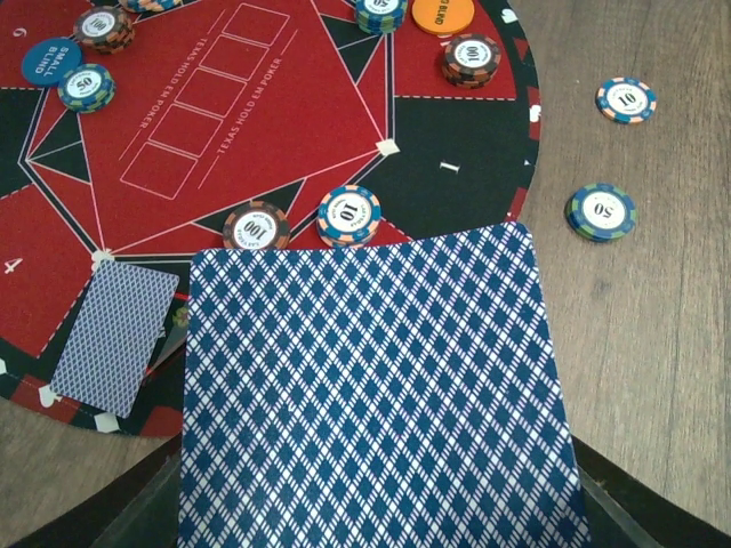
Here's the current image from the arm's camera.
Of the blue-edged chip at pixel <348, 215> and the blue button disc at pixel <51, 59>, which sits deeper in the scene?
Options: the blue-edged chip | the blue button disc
the blue button disc
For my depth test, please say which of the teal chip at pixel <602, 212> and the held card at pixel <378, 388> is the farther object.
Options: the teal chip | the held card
the teal chip
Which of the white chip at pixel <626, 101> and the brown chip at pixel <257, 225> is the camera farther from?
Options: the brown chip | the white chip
the white chip
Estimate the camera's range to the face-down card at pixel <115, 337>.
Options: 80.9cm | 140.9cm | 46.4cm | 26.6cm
26.6cm
